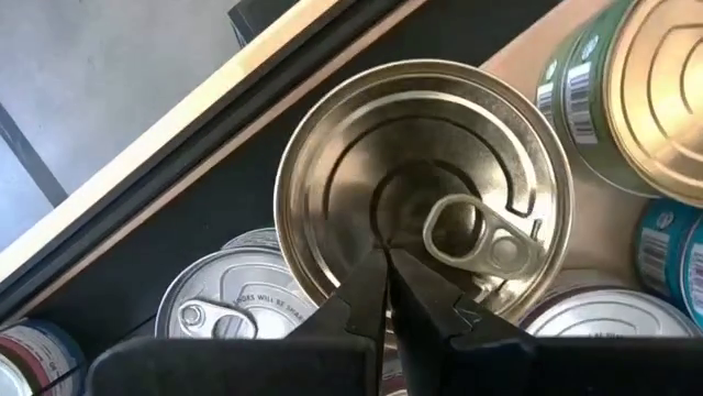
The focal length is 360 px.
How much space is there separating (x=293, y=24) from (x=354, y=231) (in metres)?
0.153

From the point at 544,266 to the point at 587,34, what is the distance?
94mm

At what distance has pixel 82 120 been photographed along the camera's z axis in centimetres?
110.8

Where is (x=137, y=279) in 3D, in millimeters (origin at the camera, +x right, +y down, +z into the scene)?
(-158, 57, 257)

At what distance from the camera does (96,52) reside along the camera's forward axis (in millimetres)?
1072

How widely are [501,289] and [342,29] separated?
0.169 meters

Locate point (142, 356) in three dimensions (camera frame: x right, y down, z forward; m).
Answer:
(-0.021, 0.015, 0.034)

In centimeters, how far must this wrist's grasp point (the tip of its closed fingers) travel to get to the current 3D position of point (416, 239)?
1.2

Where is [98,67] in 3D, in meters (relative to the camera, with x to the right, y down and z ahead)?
(-0.785, -0.410, 1.078)

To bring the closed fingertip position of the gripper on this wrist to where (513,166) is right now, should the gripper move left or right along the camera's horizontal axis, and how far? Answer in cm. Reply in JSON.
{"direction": "right", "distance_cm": 3.7}

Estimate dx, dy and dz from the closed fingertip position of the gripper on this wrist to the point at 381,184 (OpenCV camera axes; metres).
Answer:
(-0.001, -0.025, 0.006)

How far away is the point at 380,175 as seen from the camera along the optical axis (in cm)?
11.5

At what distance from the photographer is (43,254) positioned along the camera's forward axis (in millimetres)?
249

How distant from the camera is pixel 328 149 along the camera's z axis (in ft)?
0.372

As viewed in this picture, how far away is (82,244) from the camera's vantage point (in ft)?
0.818

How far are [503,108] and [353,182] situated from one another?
1.97 inches

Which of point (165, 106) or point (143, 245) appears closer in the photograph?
point (143, 245)

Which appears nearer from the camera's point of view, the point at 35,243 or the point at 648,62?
the point at 648,62

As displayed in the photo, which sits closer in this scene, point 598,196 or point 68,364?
point 598,196

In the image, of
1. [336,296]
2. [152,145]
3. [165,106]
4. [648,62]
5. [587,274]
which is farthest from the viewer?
[165,106]

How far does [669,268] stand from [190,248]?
0.876ft

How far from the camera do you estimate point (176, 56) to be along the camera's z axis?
1.043 m

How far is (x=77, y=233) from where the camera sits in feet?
0.814

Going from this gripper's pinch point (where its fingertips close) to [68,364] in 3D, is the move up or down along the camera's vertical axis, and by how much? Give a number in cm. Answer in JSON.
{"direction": "down", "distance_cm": 10.3}

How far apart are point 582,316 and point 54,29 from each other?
1.494 meters

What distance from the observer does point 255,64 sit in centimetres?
21.5

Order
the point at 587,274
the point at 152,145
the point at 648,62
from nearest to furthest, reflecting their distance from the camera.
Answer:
the point at 648,62 < the point at 587,274 < the point at 152,145
